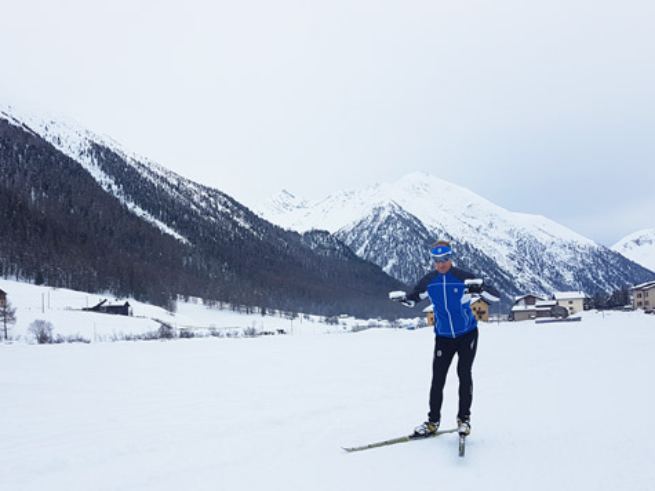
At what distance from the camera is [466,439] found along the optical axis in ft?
19.7

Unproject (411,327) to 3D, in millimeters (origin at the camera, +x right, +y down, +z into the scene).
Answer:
(9650, 9539, 62209)

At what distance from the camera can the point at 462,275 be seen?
6.20 m

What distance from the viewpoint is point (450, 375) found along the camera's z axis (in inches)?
476

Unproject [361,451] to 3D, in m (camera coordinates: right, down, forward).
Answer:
(0.34, 2.09, 5.37)

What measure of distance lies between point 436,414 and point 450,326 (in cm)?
99

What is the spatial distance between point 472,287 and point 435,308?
0.47 metres

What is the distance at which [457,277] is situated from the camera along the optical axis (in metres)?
6.19

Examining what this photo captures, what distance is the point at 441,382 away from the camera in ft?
19.8

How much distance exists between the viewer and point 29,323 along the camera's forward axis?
53640 mm

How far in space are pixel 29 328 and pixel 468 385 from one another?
55.7m

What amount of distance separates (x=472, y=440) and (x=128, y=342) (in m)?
26.9

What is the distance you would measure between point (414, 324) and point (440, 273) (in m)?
62.2

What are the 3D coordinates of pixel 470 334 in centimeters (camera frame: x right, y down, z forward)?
(160, 100, 612)

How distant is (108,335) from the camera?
49.9 meters

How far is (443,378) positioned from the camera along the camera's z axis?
238 inches

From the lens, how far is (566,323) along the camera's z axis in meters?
65.2
